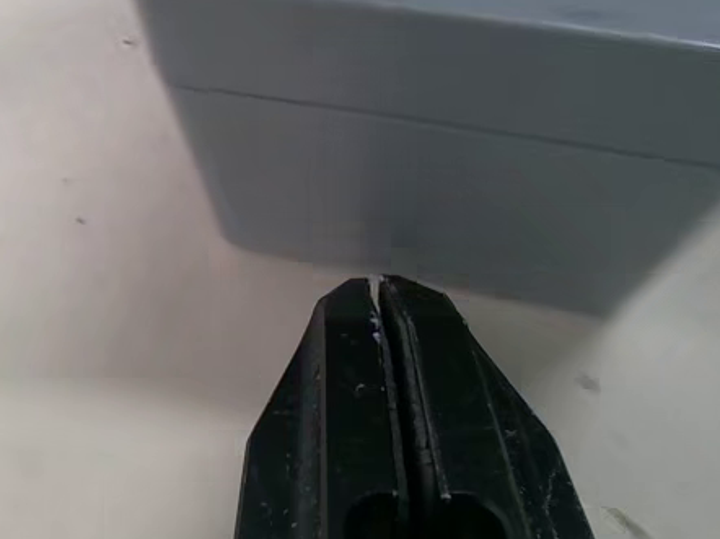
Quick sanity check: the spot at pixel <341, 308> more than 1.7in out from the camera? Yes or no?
yes
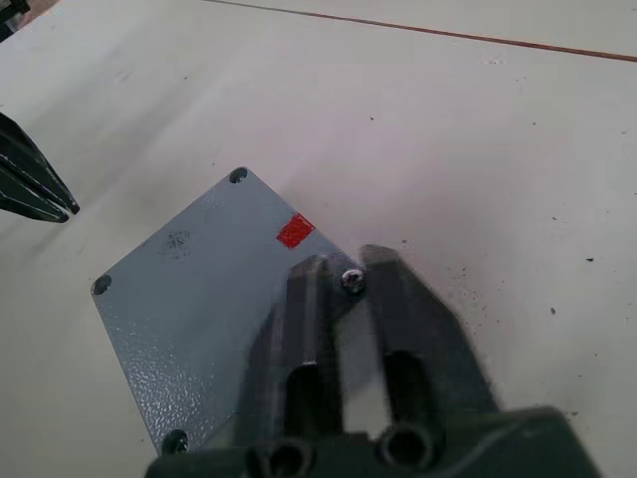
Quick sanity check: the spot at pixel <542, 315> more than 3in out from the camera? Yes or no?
yes
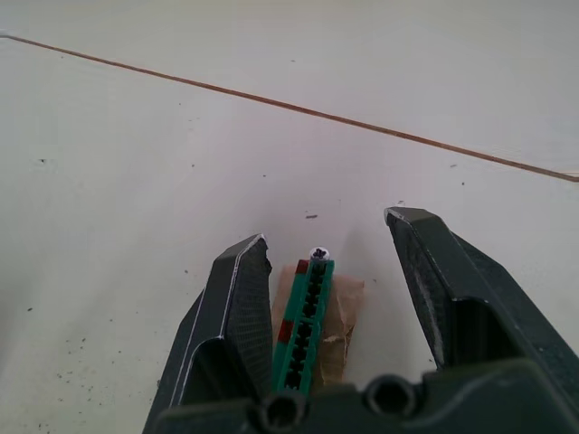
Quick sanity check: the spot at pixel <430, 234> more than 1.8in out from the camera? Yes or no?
yes
